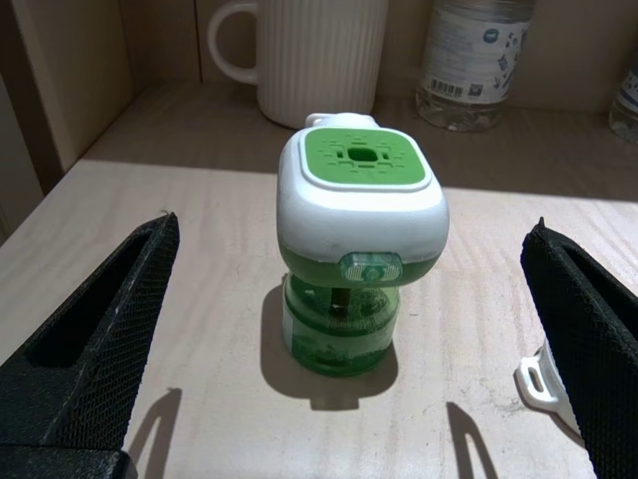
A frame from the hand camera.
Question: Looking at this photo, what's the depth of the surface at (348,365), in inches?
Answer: approx. 6.8 inches

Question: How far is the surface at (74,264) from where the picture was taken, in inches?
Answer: approx. 8.5 inches

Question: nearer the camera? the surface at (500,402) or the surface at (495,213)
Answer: the surface at (500,402)

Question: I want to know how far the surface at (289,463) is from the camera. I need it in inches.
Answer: approx. 6.0 inches

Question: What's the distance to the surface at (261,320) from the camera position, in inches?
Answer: approx. 7.8 inches

